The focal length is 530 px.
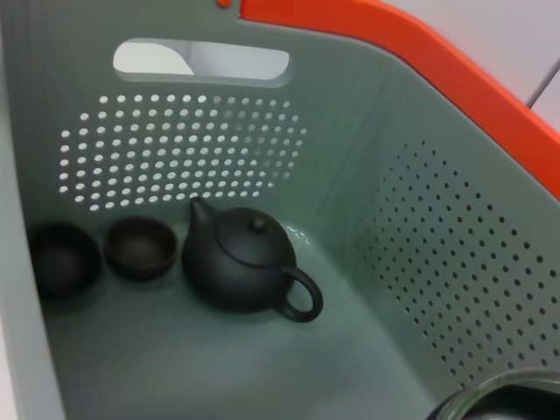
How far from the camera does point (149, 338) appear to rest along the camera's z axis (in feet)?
1.101

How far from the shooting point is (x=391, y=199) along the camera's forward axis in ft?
1.237

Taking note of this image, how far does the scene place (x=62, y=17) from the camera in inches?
9.74

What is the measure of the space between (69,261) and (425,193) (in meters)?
0.234

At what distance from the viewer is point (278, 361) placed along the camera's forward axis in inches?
13.98

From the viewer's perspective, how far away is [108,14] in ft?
0.850

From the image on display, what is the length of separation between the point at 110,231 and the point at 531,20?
287 millimetres

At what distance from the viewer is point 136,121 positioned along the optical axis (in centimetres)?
31.5

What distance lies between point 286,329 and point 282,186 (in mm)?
110

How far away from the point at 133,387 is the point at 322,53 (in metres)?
0.234

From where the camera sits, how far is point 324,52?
341 millimetres

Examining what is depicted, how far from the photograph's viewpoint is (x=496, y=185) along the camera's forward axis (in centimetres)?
30.8

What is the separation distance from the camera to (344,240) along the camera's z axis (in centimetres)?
42.3

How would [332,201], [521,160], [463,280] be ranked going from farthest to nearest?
[332,201] → [463,280] → [521,160]

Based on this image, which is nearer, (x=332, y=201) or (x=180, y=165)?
(x=180, y=165)

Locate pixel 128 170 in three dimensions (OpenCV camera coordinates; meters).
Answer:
(-0.100, -0.028, 0.340)

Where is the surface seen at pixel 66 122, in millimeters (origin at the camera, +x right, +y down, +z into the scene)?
(-119, -49, 291)

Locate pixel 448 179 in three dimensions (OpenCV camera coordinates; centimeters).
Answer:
(10.2, -2.1, 33.4)

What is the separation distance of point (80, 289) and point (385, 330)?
221mm

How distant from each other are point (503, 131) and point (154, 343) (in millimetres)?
243

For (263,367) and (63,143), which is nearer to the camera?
(63,143)

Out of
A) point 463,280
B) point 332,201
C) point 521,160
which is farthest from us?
point 332,201

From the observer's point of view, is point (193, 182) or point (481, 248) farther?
point (193, 182)
